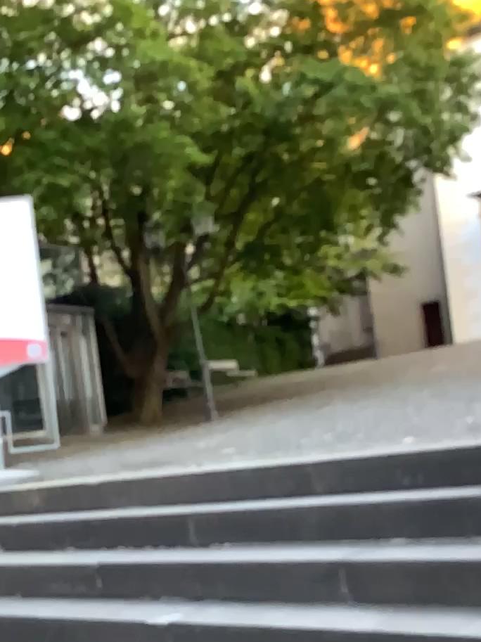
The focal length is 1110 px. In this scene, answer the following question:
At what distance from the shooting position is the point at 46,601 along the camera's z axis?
458 centimetres

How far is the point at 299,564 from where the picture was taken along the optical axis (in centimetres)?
395

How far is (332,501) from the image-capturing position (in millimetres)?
4262

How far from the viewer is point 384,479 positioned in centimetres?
416
